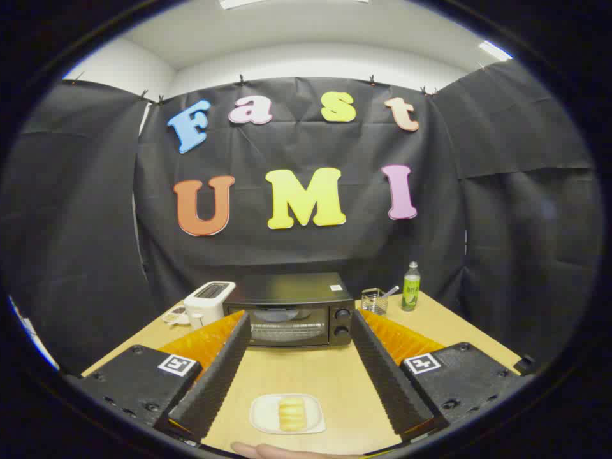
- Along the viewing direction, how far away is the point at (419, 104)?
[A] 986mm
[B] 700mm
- A
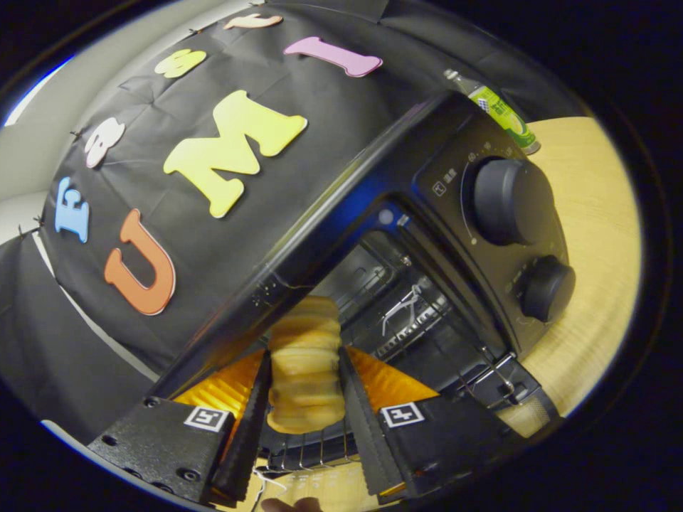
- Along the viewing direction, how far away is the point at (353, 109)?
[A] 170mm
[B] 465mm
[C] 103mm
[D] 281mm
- B
